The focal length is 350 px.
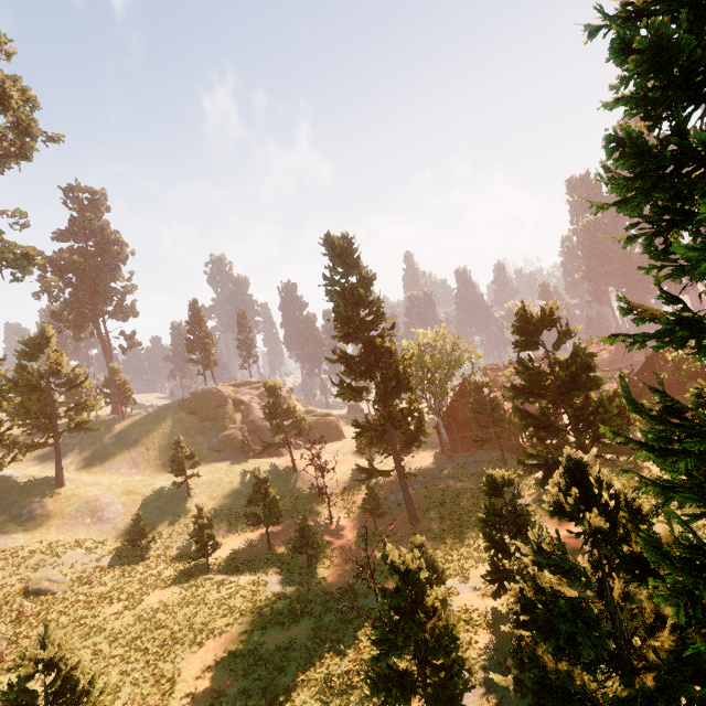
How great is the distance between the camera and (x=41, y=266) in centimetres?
5588

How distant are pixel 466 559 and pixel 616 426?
12077 mm

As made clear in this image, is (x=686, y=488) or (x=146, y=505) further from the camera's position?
(x=146, y=505)

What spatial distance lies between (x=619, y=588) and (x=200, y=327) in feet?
207

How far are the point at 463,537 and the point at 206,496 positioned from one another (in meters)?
26.0

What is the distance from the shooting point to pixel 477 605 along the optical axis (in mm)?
16469

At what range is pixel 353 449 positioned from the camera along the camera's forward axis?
5169 centimetres

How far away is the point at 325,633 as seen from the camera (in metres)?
17.0

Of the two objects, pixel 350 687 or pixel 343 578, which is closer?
pixel 350 687

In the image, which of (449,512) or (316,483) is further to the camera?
(316,483)

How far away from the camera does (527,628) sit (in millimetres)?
6730

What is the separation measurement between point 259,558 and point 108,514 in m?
16.5

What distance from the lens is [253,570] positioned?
964 inches

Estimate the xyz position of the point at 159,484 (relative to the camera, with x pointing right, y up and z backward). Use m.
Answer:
(-20.94, -14.26, -38.19)

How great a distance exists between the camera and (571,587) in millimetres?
16359

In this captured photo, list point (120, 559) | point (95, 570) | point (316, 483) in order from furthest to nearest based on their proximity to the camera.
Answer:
point (316, 483)
point (120, 559)
point (95, 570)

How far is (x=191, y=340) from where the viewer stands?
6069 centimetres

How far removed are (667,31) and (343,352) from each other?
25270 mm

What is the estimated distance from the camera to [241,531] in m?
31.6

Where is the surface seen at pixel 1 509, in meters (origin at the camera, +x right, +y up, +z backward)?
(-31.59, -14.03, -31.73)

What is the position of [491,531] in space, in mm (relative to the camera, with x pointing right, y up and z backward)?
(5828, -7499, -14859)

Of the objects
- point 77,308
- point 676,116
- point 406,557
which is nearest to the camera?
point 676,116

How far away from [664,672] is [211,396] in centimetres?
5298
